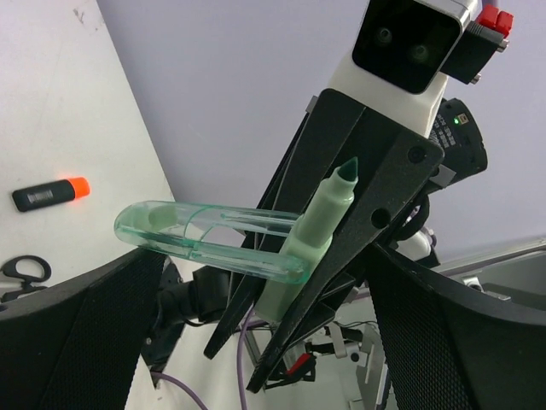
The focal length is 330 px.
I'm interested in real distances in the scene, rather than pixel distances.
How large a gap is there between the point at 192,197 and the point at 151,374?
1.372 feet

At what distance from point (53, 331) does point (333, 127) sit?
0.415ft

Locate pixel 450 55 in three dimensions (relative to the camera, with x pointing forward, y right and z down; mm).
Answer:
(151, 79, -70)

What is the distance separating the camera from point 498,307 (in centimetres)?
7.3

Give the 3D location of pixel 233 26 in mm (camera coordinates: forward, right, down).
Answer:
(696, -95, -380)

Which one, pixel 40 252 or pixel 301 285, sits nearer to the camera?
pixel 301 285

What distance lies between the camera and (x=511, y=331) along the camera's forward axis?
6.2 cm

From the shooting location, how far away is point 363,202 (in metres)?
0.143

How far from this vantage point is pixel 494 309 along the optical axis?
2.78 inches

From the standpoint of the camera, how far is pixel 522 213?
0.789 meters

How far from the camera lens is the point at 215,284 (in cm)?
50.5

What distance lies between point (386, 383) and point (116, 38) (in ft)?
3.053

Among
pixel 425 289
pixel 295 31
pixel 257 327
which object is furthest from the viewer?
pixel 257 327

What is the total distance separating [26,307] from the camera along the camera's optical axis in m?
0.076

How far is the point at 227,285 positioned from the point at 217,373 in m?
0.330

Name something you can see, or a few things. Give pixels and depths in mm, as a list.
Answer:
- black-and-orange marker (51,193): 377 mm

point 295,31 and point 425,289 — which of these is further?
point 295,31

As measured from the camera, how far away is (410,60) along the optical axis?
153 mm
